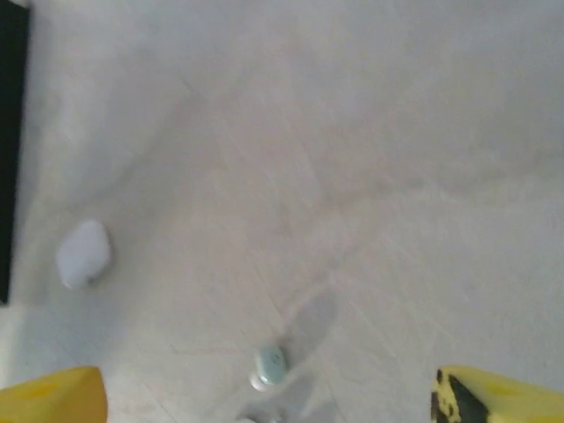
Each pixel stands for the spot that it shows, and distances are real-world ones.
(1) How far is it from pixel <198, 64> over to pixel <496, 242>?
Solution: About 23.9 centimetres.
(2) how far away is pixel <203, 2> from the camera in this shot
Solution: About 34.0 centimetres from the camera.
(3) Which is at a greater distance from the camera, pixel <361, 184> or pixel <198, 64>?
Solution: Looks like pixel <198, 64>.
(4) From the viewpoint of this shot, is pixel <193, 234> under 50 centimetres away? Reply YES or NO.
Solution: YES.
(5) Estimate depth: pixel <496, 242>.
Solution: 20.2 centimetres.
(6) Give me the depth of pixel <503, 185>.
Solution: Around 20.4 centimetres.
